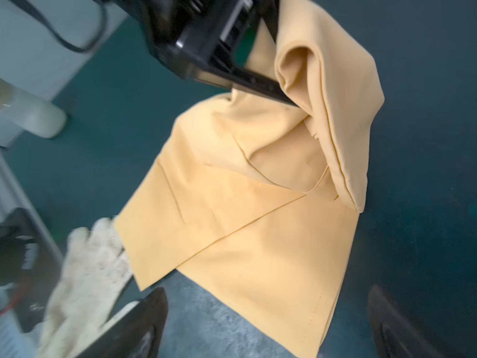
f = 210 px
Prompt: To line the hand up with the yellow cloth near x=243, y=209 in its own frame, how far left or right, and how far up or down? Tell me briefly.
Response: Go 1.0 inches to the left and 2.5 inches down.

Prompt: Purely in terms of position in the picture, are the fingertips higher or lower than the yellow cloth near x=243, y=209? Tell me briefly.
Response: In the picture, the fingertips appear lower than the yellow cloth near x=243, y=209.

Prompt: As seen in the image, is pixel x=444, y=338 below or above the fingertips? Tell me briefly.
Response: In the image, pixel x=444, y=338 is below the fingertips.

